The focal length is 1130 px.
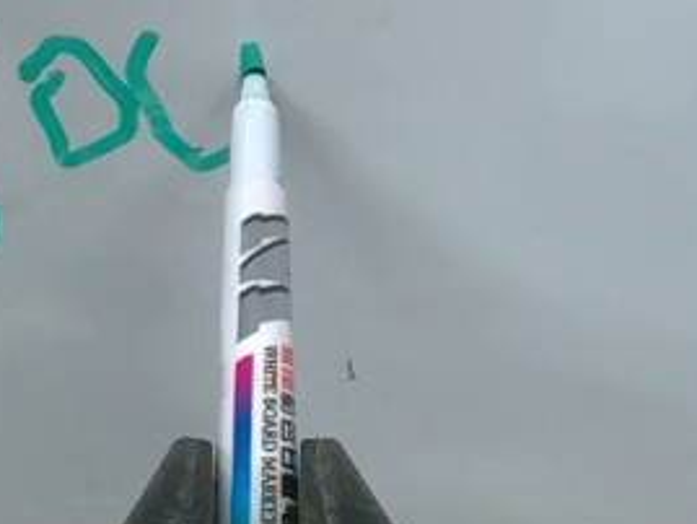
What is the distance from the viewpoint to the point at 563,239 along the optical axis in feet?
0.77

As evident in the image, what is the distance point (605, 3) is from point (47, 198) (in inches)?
4.23

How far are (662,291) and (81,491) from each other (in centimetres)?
14.3

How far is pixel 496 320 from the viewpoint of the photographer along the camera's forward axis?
0.25 m

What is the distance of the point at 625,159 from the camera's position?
222mm

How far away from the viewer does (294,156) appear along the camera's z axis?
214mm

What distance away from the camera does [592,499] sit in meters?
0.29

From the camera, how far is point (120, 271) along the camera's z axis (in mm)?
228

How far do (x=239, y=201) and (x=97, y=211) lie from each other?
5.5 cm

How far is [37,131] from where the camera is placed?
0.20m

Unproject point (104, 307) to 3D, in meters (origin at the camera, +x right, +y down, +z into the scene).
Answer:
(-0.051, 0.010, 0.234)

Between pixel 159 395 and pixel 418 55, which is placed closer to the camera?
pixel 418 55

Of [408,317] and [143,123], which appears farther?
[408,317]

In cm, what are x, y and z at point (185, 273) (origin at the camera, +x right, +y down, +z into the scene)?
(-3.4, 0.3, 23.1)

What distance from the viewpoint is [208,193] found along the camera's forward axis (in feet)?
0.72

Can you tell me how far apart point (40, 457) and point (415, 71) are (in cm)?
12.9

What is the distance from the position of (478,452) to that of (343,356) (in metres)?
0.05

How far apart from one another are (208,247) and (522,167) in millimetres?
64

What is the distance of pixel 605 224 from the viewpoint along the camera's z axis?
0.763 feet

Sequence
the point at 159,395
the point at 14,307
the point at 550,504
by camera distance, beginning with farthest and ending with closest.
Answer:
the point at 550,504
the point at 159,395
the point at 14,307

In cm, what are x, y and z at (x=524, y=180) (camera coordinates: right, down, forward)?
(3.4, -1.5, 22.3)

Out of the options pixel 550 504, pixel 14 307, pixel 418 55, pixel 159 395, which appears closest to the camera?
pixel 418 55
